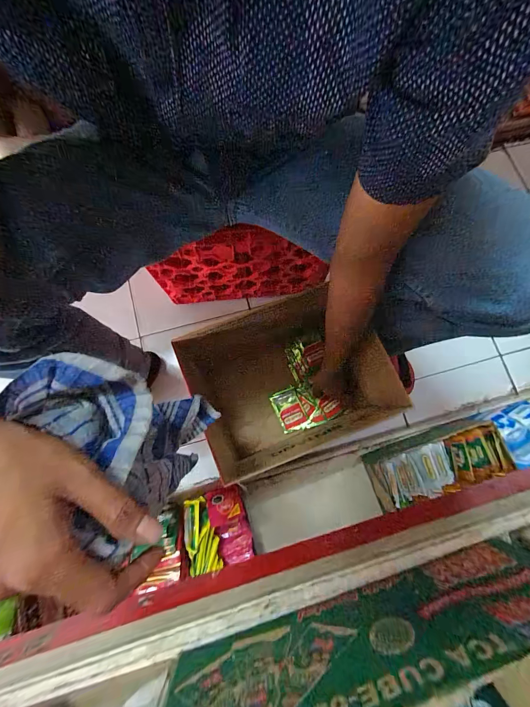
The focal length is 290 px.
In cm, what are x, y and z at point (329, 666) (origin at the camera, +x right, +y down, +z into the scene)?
(3.5, 17.0, 15.6)

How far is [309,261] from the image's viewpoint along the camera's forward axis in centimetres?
62.3

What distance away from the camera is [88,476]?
18.2 centimetres

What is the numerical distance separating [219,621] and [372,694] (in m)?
0.109

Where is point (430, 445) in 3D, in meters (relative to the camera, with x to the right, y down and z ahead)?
(0.322, 0.179, 0.560)

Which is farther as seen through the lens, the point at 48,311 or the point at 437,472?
the point at 437,472

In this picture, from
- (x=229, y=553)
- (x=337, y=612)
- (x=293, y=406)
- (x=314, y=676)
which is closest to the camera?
(x=314, y=676)

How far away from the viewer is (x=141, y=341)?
0.762 metres

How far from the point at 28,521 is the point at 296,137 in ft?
1.401

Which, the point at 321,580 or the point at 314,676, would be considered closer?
the point at 314,676

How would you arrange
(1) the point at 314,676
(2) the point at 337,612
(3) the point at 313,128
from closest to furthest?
(1) the point at 314,676, (2) the point at 337,612, (3) the point at 313,128

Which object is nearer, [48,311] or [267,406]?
[48,311]

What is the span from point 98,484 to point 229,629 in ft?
0.448

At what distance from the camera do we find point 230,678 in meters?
0.167

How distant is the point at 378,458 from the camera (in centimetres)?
56.1

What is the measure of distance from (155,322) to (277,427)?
0.421 m

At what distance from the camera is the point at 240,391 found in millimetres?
745

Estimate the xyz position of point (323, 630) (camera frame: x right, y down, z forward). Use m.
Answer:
(0.037, 0.174, 0.180)

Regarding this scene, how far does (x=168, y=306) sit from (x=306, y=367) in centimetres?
39.9

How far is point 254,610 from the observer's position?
0.202 metres

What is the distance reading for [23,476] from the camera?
163mm

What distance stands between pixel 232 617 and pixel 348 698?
0.092m

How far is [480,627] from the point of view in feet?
0.494
